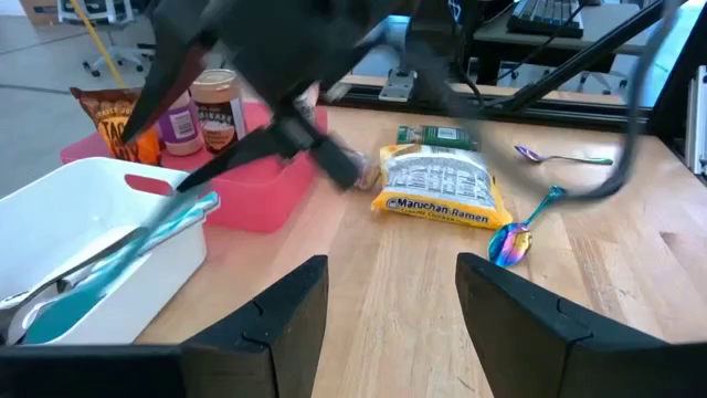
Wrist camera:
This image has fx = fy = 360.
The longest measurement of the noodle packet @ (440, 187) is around 13 cm.
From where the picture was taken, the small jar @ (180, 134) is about 48 cm away.
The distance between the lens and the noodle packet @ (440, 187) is 38 cm.
